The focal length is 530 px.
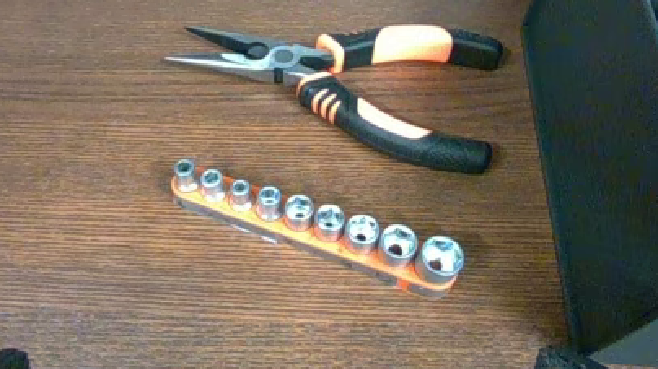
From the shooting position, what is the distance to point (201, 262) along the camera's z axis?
0.213 meters

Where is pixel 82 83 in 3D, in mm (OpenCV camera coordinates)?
(-127, -52, 263)

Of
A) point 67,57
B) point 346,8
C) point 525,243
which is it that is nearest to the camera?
point 525,243

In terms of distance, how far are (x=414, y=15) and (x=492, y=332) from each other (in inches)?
7.06

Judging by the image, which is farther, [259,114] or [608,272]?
[259,114]

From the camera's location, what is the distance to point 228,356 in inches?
7.62

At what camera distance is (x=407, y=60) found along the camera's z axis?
28.0cm

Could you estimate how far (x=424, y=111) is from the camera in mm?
263

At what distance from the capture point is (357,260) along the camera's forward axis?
0.208 m

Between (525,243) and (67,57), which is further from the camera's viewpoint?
(67,57)

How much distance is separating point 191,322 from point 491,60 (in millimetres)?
192

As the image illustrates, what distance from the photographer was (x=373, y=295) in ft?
0.690

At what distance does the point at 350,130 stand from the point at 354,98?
0.015 metres

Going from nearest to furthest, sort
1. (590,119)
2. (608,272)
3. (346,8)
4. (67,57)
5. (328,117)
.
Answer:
(608,272), (590,119), (328,117), (67,57), (346,8)

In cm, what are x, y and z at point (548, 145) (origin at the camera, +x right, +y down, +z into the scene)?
(9.7, -1.7, 24.4)

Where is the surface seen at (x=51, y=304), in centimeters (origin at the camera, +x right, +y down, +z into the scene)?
(-11.0, 4.8, 20.0)

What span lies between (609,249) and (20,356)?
176mm

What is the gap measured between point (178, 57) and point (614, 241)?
213 mm

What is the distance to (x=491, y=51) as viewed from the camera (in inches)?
10.65

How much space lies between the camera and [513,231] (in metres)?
0.229

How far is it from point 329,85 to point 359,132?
0.027 metres

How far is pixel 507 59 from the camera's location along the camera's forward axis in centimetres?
28.5
